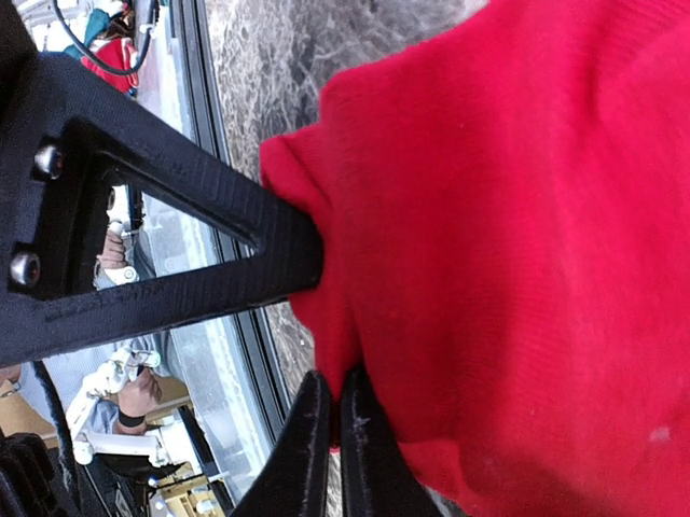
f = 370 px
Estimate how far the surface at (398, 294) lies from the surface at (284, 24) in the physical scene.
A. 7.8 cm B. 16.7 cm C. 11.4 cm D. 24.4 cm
A
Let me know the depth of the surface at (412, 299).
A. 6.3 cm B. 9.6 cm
A
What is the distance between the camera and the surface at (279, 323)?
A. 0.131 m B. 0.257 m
A
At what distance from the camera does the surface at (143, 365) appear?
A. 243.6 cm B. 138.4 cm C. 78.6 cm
C
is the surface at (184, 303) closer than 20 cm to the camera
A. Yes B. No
A
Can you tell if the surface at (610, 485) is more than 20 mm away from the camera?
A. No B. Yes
B
